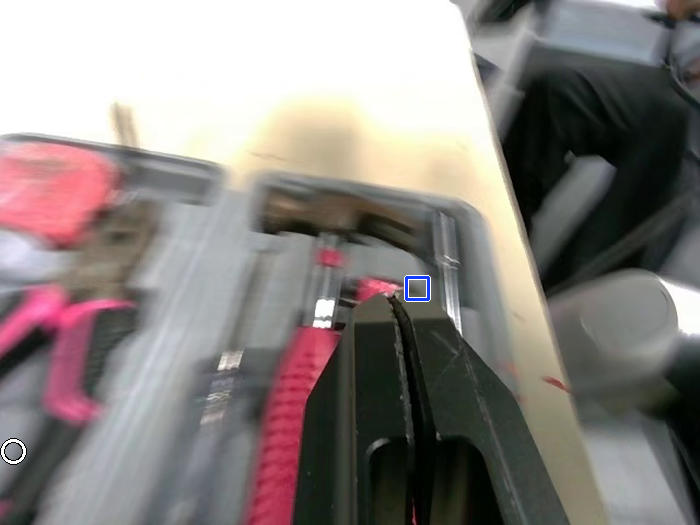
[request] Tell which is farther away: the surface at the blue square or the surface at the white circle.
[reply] the surface at the blue square
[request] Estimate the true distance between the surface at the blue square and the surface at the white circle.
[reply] 147 mm
